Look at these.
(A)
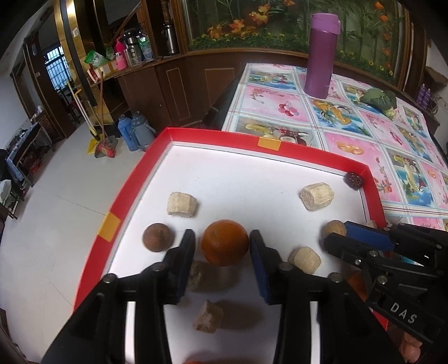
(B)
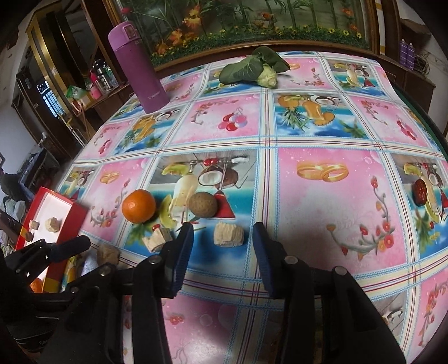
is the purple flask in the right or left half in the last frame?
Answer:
left
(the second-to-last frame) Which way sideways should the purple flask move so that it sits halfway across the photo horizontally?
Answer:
left
